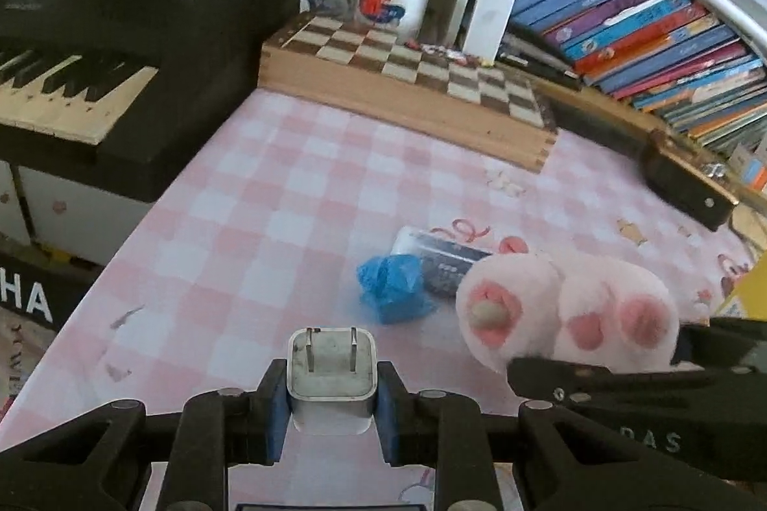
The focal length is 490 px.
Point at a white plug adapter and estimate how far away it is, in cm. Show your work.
Position in the image: (330, 374)
Opposite edges: (331, 327), (331, 435)
Apparent span = 435 - 327 = 108 px
Real span: about 3.1 cm
Depth = focal length * real span / apparent span = 490 * 3.1 / 108 = 14.1 cm
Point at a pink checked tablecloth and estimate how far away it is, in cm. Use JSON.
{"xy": [230, 228], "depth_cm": 30.5}
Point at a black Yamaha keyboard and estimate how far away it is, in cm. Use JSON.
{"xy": [23, 40], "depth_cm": 40.8}
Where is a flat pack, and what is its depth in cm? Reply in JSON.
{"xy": [441, 257], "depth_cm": 27.5}
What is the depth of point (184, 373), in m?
0.226
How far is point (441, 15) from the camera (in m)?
0.598
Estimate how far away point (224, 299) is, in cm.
26.4
